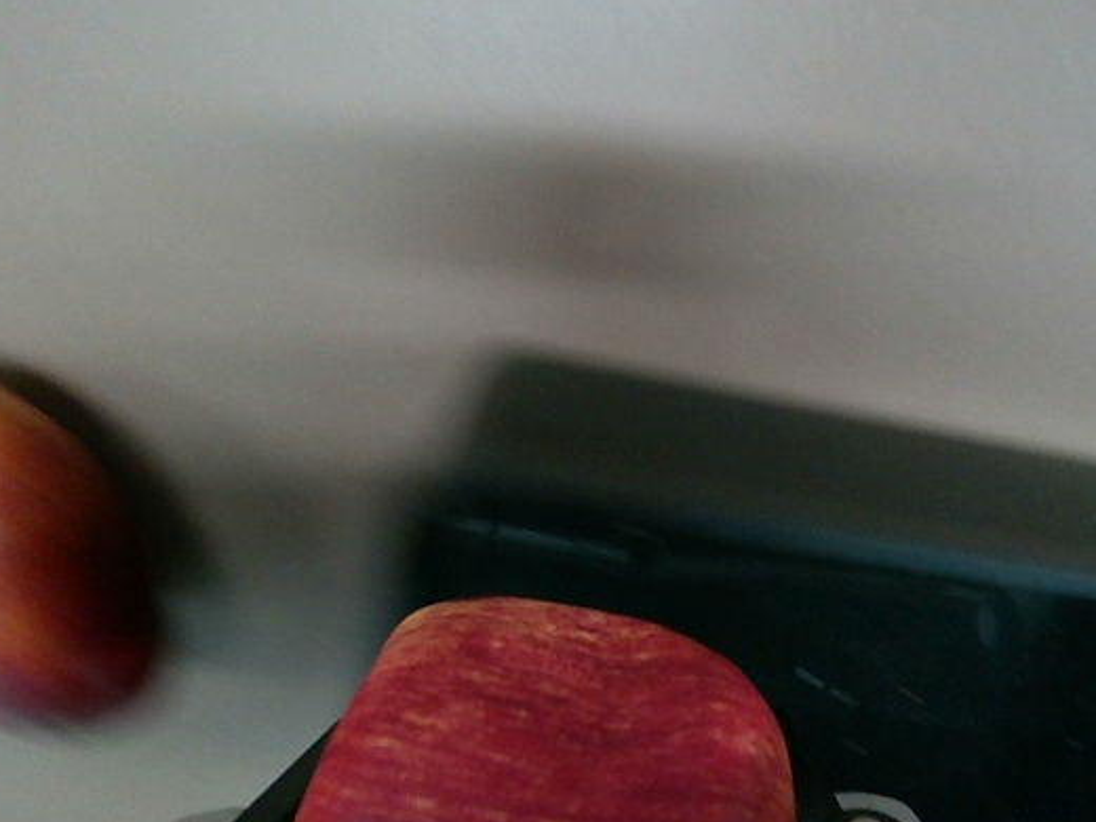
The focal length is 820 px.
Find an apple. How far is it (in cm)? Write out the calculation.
Pixel: (544, 780)
Edges: (319, 762), (789, 762)
Apparent span = 789 - 319 = 470 px
Actual span: about 6.5 cm
Depth = focal length * actual span / apparent span = 820 * 6.5 / 470 = 11.3 cm
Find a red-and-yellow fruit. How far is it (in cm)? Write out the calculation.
Pixel: (20, 546)
Edges: (46, 416), (46, 723)
Apparent span = 723 - 416 = 307 px
Actual span: about 8.5 cm
Depth = focal length * actual span / apparent span = 820 * 8.5 / 307 = 22.7 cm
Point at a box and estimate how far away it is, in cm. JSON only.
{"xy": [879, 525], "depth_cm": 24.1}
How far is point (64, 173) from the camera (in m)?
0.218
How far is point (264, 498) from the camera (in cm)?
26.2
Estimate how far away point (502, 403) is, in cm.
25.4
